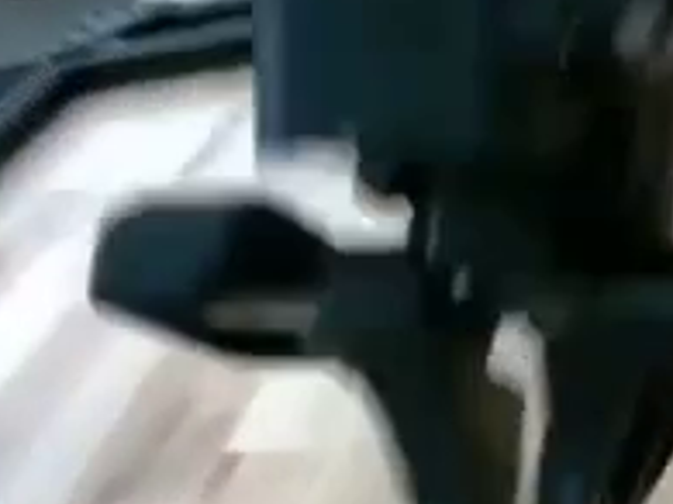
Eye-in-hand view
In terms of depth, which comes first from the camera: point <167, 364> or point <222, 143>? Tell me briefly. Point <167, 364> is closest.
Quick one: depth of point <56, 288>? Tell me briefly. That's 56.4 centimeters.
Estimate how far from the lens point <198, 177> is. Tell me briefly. Somewhere near 60.7 centimeters.
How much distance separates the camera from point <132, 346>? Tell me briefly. Roughly 49.5 centimeters.
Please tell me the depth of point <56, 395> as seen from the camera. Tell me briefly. Looks like 48.7 centimeters.
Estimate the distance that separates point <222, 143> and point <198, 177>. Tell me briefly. I get 3.4 centimeters.
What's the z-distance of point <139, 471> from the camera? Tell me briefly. I'd estimate 42.1 centimeters.
